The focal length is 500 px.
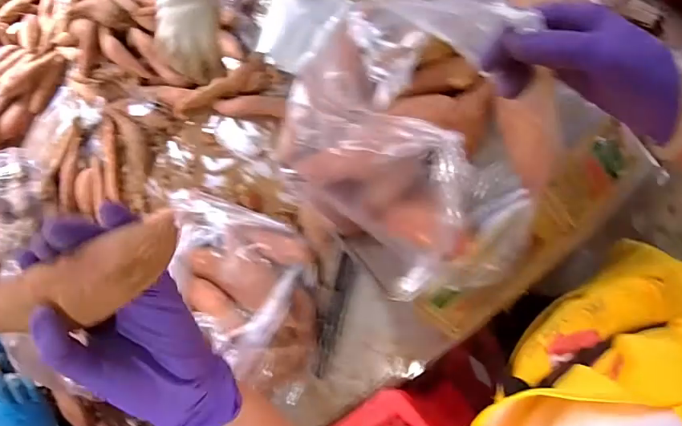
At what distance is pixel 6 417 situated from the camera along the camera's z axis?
1.638ft

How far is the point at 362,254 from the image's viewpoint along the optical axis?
0.553 metres

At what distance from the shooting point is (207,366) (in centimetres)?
26.9

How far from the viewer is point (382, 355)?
26.38 inches

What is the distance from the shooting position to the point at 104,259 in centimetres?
22.9

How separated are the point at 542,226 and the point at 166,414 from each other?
45.7cm

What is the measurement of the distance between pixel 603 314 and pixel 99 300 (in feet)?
1.279

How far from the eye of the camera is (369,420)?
645 mm

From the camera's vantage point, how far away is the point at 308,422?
711 mm

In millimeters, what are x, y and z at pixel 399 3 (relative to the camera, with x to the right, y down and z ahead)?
(57, -198, 436)

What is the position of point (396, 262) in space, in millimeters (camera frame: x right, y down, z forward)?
(60, 54, 536)

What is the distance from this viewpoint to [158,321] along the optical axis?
0.897 feet

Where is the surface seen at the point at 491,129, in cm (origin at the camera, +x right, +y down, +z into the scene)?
(15.9, -8.9, 50.1)

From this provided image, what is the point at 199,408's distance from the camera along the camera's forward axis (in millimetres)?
264
